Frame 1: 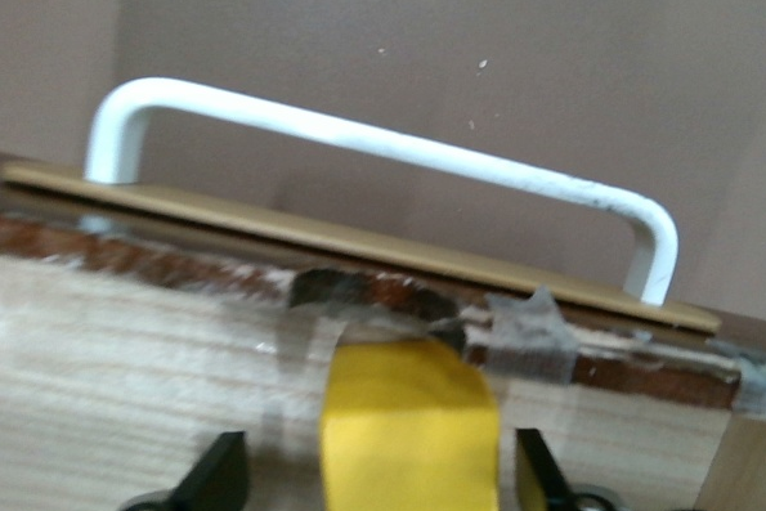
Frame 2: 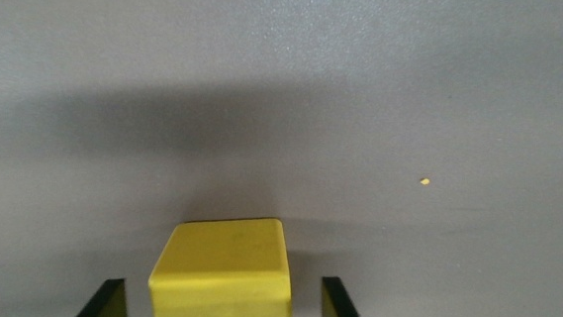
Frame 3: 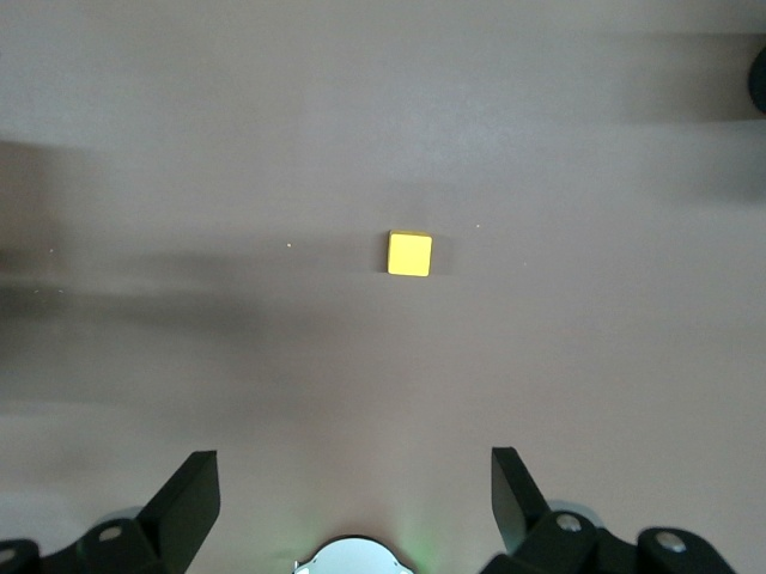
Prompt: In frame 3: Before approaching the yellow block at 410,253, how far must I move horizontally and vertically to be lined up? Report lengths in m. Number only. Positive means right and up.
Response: (0.044, 0.055)

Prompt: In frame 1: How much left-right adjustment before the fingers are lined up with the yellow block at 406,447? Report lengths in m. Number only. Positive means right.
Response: 0.008

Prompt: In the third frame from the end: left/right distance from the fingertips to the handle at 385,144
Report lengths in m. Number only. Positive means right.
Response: 0.003

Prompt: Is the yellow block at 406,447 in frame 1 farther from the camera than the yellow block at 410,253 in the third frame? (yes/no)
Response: No.

